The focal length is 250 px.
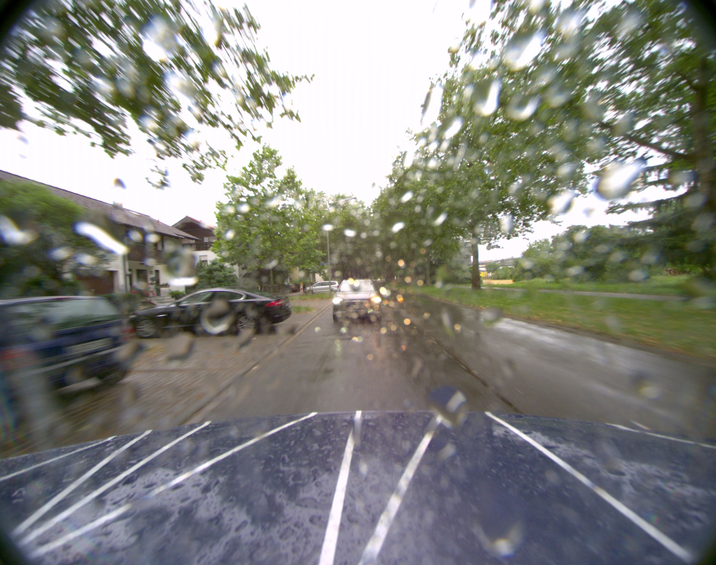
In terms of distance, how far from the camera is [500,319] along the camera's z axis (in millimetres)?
9894

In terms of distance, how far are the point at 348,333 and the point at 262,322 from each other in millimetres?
2659

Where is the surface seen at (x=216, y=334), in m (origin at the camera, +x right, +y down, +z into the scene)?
(-4.81, 1.66, 8.47)

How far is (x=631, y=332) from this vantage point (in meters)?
6.26

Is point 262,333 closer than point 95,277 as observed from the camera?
Yes

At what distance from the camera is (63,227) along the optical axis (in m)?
9.69

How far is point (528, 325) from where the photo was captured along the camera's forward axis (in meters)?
8.37

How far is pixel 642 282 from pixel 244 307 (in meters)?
35.6

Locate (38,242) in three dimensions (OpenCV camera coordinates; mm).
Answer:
(-12694, -1680, 9952)

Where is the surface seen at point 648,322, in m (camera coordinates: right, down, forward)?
(8.03, 1.05, 6.99)

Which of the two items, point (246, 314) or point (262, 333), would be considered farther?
point (262, 333)

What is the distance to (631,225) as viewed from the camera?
61.7ft

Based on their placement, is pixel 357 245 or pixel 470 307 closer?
pixel 470 307

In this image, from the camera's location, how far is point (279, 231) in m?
11.2

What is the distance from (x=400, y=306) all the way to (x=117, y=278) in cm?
1759

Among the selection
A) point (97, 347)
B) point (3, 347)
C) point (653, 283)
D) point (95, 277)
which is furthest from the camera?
point (653, 283)

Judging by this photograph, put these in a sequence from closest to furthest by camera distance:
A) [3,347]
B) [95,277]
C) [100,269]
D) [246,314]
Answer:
[3,347]
[246,314]
[100,269]
[95,277]

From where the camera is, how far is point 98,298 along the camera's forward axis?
39.6ft

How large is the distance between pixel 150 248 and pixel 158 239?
1.16 meters

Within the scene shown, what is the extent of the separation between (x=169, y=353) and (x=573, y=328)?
1074cm

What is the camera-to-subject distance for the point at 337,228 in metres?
34.9

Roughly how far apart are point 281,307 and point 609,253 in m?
33.8

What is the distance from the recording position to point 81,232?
1036 centimetres
